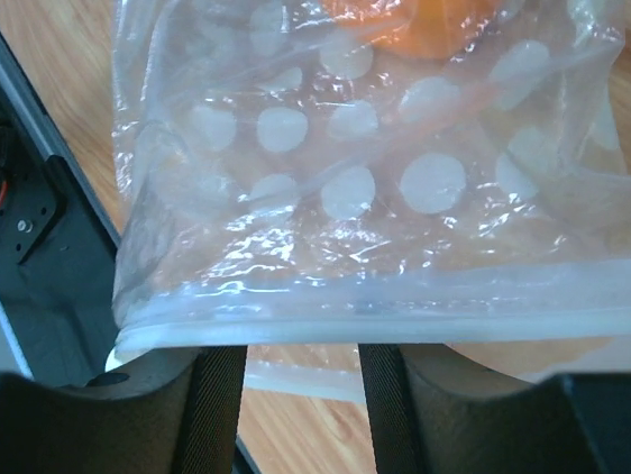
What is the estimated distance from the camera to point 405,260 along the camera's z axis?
19.7 cm

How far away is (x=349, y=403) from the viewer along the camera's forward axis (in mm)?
217

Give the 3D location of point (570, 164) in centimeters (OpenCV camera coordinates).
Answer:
(10.6, -3.0, 18.2)

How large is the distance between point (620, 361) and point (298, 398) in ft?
0.480

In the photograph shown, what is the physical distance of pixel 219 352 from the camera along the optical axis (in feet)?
0.315

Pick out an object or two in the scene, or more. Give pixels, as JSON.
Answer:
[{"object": "zip strip", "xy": [401, 303]}]

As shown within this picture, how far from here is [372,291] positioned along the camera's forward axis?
0.637ft

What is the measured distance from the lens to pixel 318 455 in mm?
221

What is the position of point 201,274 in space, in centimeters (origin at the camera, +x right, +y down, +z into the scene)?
(-5.6, 1.9, 21.4)

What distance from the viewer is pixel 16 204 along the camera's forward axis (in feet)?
1.131

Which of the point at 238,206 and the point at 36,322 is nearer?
the point at 238,206

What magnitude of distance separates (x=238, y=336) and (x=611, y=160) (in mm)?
165

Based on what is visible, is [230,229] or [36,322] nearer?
[230,229]

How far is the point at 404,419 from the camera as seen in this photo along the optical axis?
0.257ft

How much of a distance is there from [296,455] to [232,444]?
0.427 feet

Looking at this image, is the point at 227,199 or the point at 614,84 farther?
the point at 227,199

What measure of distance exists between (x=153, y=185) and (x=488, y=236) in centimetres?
19.0

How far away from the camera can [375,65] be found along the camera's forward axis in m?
0.210
